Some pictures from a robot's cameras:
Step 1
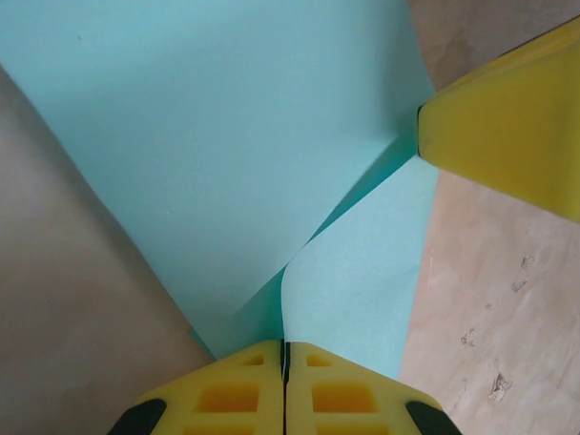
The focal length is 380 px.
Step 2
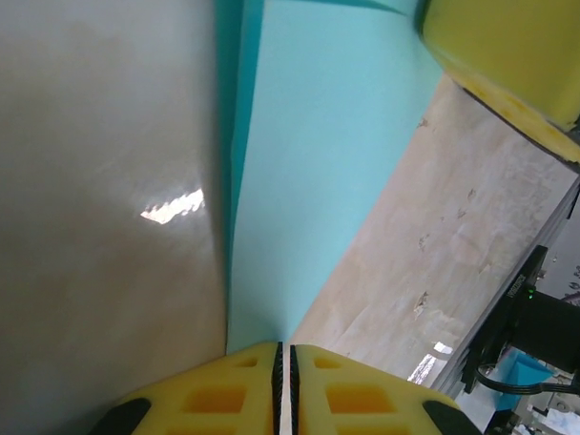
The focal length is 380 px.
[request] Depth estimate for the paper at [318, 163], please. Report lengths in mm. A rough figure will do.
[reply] About 81 millimeters.
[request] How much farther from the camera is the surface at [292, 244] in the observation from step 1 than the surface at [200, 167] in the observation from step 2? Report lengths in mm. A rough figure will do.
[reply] 32 millimeters.
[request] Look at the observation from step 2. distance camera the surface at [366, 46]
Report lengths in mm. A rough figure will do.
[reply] About 79 millimeters.
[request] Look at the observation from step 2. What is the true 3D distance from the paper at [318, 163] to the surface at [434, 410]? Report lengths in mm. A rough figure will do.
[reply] About 51 millimeters.
